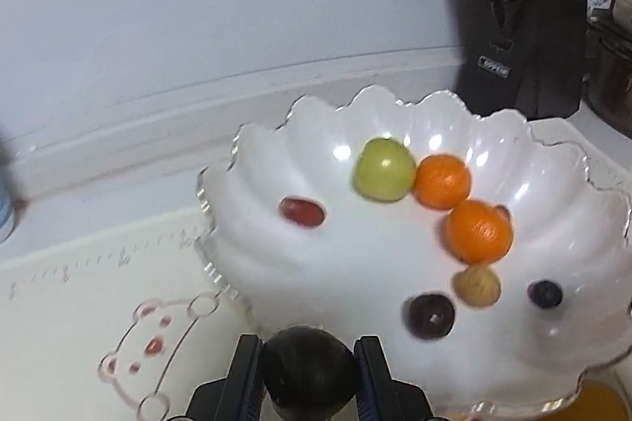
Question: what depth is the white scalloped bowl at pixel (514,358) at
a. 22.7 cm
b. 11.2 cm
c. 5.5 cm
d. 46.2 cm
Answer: a. 22.7 cm

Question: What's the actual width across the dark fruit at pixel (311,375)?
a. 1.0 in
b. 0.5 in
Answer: a. 1.0 in

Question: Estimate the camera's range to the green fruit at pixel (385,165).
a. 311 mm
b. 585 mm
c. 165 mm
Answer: a. 311 mm

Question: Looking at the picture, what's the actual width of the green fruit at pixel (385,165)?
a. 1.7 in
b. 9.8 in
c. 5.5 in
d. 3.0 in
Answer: a. 1.7 in

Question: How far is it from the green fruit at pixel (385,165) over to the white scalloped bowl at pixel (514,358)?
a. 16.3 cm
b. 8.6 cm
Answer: a. 16.3 cm

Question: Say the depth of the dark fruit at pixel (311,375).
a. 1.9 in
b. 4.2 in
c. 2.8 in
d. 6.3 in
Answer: b. 4.2 in

